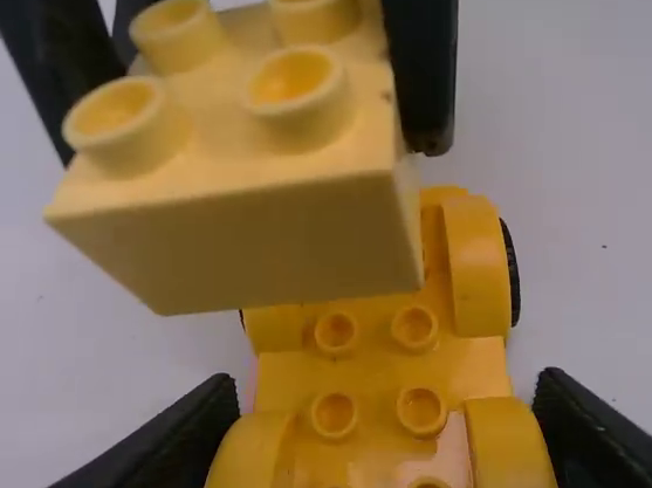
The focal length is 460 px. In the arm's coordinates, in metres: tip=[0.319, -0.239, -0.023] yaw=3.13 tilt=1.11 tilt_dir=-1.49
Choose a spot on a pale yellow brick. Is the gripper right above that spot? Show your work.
Pale yellow brick: at (240, 226)
Going straight down, the gripper lands at: (386, 396)
Error right in the picture ≈ -0.002 m
Error up in the picture ≈ -0.005 m (measured parallel to the ground, though from here the point appears above the landing spot)
Picture right, in the arm's axes = (cos(yaw), sin(yaw)) = (cos(3.13), sin(3.13)) = (-1.000, 0.012)
Picture up, in the arm's axes = (-sin(yaw), cos(yaw)) = (-0.012, -1.000)
Move = error right × picture right + error up × picture up = -0.002 × (-1.000, 0.012) + (-0.005) × (-0.012, -1.000) = (0.002, 0.005) m
Goal = tip + move = (0.319, -0.239) + (0.002, 0.005) = (0.321, -0.234) m
Length of the move = √(0.002² + 0.005²) = 0.005 m
Lined up (within 0.02 m)? 0.005 < 0.02, so yes
